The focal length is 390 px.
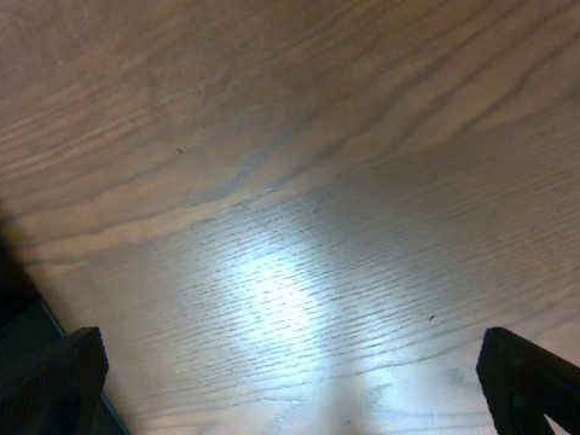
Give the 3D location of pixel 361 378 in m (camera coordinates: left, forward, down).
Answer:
(-0.059, 0.325, 0.134)

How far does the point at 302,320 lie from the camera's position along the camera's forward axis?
1.013 ft

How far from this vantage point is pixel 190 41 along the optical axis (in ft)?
0.792

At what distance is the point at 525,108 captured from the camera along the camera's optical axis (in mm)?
240

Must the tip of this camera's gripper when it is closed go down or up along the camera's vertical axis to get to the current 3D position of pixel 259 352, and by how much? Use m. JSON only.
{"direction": "down", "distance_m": 0.077}

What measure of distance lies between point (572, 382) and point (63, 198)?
0.311m

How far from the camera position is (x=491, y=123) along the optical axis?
9.65 inches

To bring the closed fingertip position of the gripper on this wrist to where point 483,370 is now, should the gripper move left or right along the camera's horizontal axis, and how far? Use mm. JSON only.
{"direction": "right", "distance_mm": 47}

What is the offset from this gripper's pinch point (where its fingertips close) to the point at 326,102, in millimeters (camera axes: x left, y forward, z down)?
(-24, 153, -108)

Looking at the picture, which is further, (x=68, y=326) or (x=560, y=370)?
(x=68, y=326)

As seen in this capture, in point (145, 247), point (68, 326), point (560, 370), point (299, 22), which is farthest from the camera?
point (68, 326)

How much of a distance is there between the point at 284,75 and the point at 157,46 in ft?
0.268

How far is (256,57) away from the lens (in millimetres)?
242

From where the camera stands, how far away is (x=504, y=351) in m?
0.085

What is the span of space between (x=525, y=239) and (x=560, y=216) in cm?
2.6

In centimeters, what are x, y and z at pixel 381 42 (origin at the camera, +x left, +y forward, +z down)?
(-5.5, 23.3, -10.5)

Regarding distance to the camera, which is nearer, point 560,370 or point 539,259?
point 560,370

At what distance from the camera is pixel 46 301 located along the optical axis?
322 millimetres

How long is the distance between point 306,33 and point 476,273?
202 mm

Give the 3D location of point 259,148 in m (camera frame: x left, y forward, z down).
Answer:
(0.021, 0.262, -0.046)

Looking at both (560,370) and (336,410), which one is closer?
(560,370)

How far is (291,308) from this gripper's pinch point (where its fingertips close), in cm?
21.4

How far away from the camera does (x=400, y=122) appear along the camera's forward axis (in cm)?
24.9

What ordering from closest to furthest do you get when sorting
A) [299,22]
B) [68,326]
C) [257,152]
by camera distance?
[299,22], [257,152], [68,326]

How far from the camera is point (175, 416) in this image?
35.7 cm

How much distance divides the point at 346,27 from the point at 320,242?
0.141m

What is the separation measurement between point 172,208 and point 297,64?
0.434ft
